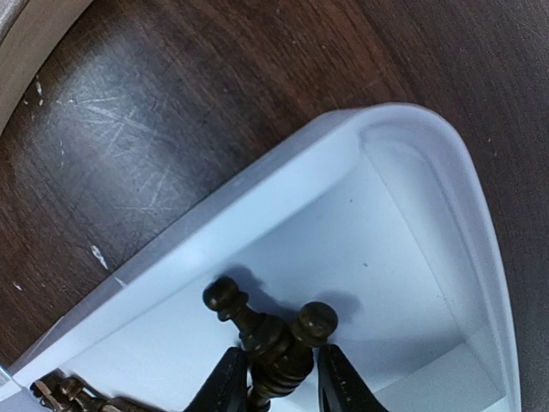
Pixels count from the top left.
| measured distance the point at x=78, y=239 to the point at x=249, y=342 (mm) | 68 |
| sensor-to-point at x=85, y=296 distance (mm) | 93 |
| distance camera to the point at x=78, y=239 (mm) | 85 |
